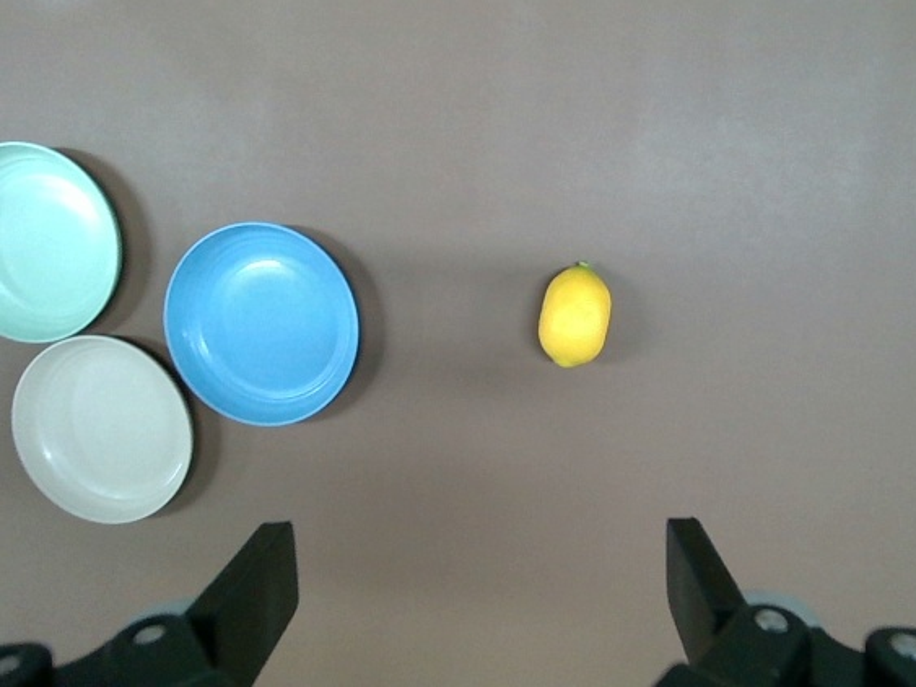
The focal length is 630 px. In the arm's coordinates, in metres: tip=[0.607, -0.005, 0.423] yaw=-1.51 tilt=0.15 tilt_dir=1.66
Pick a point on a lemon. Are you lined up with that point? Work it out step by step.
Lemon: pixel (576, 305)
Where the gripper would land: (572, 319)
Gap right in the image ≈ 0.003 m
Gap up in the image ≈ 0.011 m
Image right, in the arm's axes = (cos(yaw), sin(yaw)) = (cos(-1.51), sin(-1.51)) = (0.061, -0.998)
Image up, in the arm's axes = (-sin(yaw), cos(yaw)) = (0.998, 0.061)
Move = gap right · image right + gap up · image up = 0.003 · (0.061, -0.998) + 0.011 · (0.998, 0.061) = (0.011, -0.002) m
New position = tip + move = (0.607, -0.005) + (0.011, -0.002) = (0.618, -0.007) m
Length of the move = √(0.011² + (-0.002)²) = 0.011 m
Lined up (within 0.02 m)? 0.011 < 0.02, so yes
